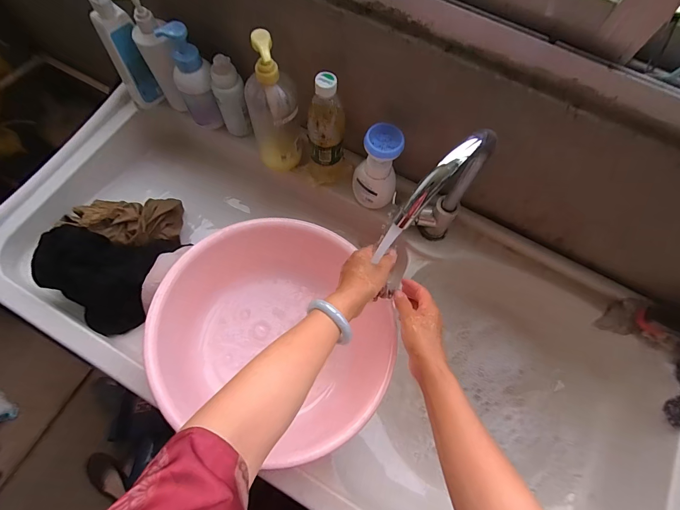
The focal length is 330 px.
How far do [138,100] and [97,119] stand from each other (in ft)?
0.32

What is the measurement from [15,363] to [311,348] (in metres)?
1.60

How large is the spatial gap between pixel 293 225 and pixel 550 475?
724mm

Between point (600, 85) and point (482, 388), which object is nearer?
point (600, 85)

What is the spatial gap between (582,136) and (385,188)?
29.9cm

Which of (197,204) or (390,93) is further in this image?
(197,204)

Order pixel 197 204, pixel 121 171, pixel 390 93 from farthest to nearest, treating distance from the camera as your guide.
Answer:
1. pixel 197 204
2. pixel 121 171
3. pixel 390 93

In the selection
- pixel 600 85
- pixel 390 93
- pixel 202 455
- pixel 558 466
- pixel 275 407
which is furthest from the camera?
pixel 558 466

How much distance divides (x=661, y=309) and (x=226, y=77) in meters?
0.85

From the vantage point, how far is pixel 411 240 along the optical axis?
65.4 centimetres

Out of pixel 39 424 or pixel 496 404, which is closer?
pixel 496 404

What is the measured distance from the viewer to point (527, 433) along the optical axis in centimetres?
69.1

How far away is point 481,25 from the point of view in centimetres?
39.2

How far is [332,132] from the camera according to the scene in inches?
21.74

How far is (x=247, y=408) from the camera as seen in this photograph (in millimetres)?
299

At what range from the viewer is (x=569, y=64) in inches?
14.93

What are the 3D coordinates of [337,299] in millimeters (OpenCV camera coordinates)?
(-3, 57, 421)

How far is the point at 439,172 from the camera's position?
0.35 metres

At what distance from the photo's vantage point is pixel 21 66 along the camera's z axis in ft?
3.88

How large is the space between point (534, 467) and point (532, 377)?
0.18 m

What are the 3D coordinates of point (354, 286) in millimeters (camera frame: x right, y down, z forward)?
(20, 41, 437)

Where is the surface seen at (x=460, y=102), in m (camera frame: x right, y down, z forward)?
(0.168, -0.211, 0.459)

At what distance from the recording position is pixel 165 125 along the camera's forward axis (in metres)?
0.82
